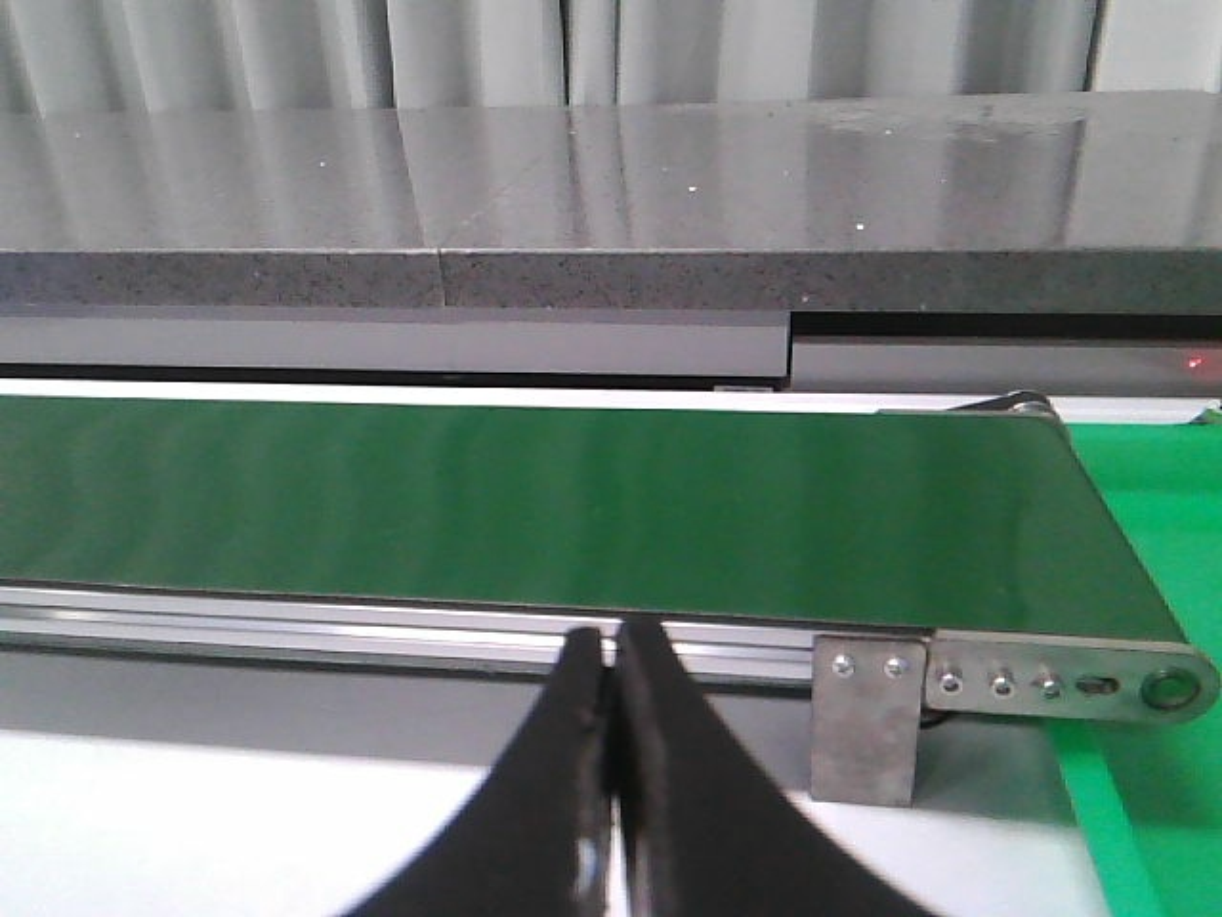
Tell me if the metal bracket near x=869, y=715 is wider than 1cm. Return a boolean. True
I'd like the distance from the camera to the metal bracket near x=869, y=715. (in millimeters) Roughly 300mm
